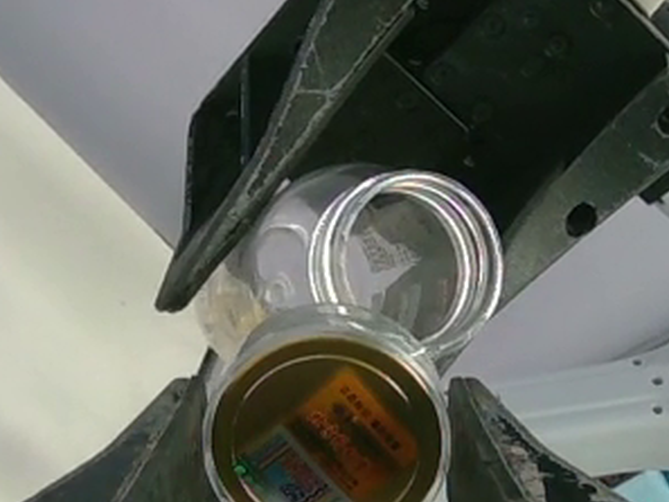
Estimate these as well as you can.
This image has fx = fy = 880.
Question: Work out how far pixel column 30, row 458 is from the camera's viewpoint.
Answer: 48.6 cm

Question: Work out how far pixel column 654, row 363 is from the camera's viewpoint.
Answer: 48.9 cm

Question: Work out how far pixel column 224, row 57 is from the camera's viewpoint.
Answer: 72.2 cm

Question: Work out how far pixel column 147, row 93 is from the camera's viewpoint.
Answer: 74.2 cm

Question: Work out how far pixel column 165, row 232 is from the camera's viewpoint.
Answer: 79.3 cm

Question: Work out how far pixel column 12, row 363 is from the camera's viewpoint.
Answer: 51.7 cm

